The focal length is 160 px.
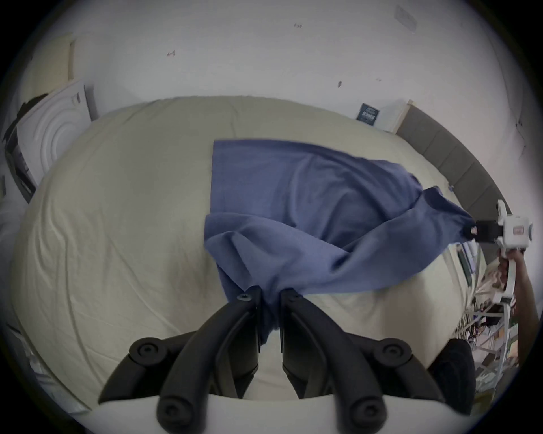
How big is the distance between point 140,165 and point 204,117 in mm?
327

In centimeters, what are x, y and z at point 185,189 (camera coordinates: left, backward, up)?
(16.1, -27.1, 5.2)

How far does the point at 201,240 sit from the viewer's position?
0.222 metres

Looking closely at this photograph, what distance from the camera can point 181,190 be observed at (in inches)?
10.52

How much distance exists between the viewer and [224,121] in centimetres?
47.9

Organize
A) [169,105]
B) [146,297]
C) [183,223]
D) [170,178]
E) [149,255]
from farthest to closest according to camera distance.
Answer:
[169,105] → [170,178] → [183,223] → [149,255] → [146,297]

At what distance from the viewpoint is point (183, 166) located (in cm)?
30.8

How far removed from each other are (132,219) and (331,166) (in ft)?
1.281

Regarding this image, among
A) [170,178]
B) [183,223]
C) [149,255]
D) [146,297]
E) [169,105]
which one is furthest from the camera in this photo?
[169,105]

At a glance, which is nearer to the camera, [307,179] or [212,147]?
[307,179]

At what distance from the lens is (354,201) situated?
26.8 cm

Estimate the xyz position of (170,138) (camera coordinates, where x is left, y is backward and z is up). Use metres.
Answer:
(0.294, -0.369, 0.229)

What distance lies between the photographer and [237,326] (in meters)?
0.065

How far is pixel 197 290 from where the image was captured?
0.594 ft

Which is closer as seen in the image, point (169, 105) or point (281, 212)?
point (281, 212)

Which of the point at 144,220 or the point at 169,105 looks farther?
the point at 169,105

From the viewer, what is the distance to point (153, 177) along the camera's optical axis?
274 millimetres

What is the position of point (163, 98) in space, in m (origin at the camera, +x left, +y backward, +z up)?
(0.648, -0.641, 0.713)

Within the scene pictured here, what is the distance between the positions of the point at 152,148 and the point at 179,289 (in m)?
0.379

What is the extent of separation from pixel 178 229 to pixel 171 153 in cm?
23.3

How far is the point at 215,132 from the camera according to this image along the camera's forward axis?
42.0cm

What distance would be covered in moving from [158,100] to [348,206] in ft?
3.732

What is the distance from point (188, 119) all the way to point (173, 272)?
54.5 cm
